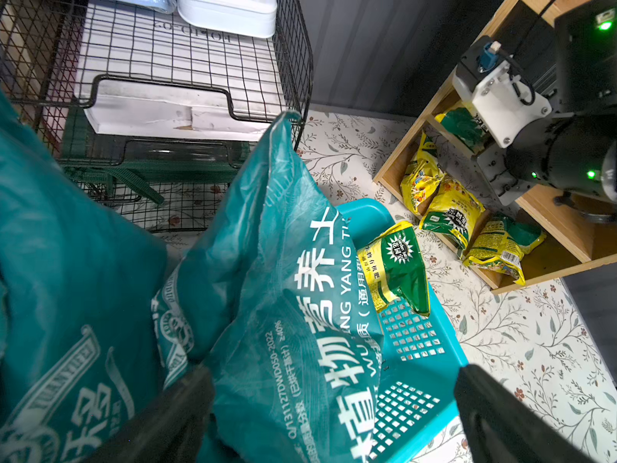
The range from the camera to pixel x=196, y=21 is 10 inches.
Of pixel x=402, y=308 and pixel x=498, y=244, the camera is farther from pixel x=498, y=244.
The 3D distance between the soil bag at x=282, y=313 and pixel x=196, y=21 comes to 10 inches.
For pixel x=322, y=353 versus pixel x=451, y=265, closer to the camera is pixel x=322, y=353.
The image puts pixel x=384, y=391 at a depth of 14 inches.
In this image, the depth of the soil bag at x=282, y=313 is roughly 7 inches.
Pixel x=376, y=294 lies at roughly 13 inches from the camera.
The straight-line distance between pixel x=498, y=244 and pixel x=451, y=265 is 3 inches.
